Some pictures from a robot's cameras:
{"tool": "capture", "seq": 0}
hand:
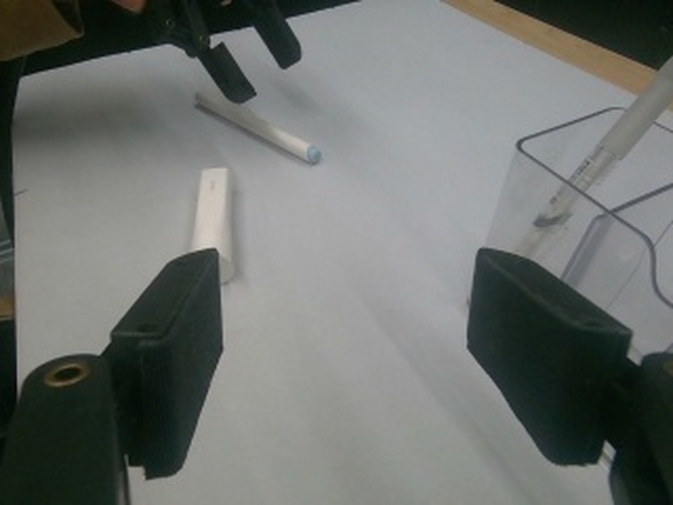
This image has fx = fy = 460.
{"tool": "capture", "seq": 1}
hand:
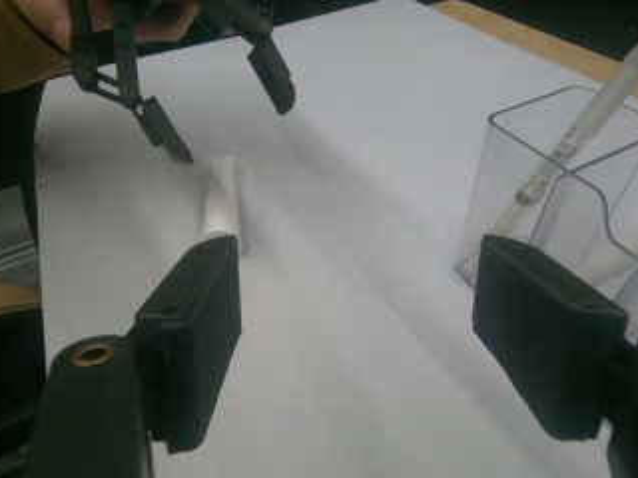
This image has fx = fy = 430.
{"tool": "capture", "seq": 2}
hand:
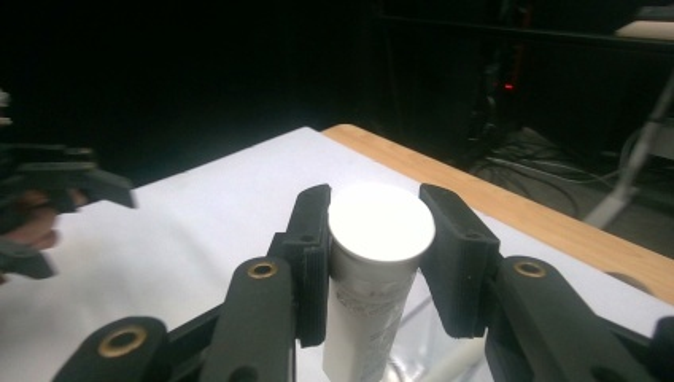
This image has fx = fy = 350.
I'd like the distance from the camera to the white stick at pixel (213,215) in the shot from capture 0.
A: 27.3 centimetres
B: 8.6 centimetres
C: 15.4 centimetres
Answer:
A
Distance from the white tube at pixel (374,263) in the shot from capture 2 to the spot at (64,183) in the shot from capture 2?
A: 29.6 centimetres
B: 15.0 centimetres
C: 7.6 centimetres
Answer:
A
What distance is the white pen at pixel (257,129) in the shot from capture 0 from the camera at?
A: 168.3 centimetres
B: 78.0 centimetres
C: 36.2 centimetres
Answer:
C
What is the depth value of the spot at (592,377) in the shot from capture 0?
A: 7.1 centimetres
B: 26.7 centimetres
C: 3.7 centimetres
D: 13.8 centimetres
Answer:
A
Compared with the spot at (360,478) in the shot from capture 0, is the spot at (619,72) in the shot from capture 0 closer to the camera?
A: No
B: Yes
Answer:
A
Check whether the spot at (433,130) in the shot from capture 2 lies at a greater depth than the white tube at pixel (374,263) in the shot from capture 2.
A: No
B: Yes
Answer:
B
